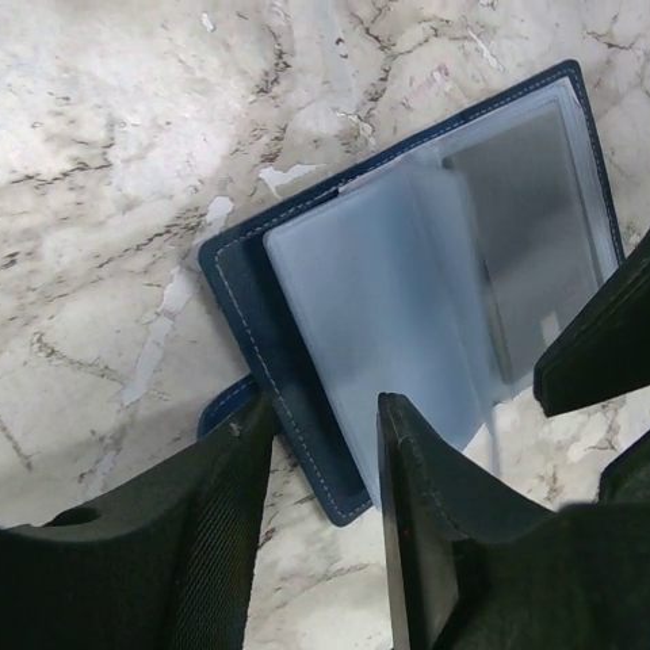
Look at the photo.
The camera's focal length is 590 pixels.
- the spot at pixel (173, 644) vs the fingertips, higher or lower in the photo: lower
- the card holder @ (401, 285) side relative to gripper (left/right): right
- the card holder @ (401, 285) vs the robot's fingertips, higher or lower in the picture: higher
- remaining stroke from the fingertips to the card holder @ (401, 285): 5cm
